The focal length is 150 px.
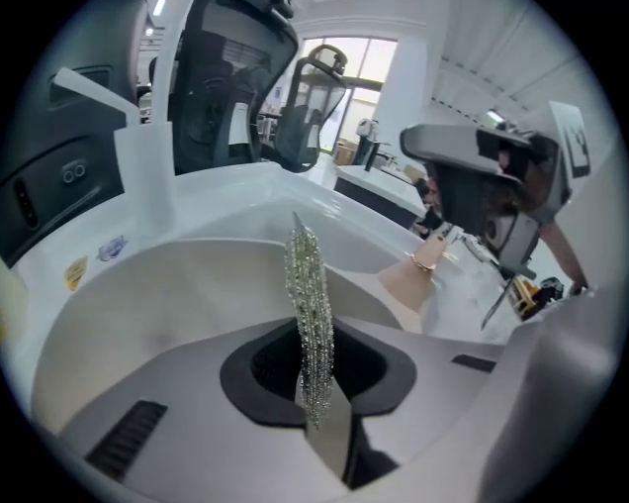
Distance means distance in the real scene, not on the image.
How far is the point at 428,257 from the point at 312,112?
107.7 cm

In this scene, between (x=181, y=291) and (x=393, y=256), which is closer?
(x=181, y=291)

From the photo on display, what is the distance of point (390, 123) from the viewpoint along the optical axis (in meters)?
2.806

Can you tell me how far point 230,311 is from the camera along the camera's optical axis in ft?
0.494

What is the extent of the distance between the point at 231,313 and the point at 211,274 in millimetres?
50

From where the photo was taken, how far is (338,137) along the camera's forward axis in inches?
156.52

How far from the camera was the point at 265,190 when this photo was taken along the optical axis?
24.4 centimetres

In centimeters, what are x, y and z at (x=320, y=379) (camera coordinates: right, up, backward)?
(0.4, -8.6, -8.3)

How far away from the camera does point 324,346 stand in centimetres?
8.2

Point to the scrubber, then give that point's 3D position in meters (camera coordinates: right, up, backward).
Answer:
[311,295], at (-0.002, -0.024, -0.081)

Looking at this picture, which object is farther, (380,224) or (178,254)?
(380,224)

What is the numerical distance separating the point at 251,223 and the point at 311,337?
0.601ft

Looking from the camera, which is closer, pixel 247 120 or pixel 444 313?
pixel 444 313

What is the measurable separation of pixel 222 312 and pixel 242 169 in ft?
0.804

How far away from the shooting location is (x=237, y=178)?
0.744 feet

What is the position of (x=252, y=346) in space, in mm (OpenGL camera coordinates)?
(-31, -48, -65)

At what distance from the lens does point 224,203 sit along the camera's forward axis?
18.7 centimetres

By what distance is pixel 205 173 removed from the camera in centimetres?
19.3
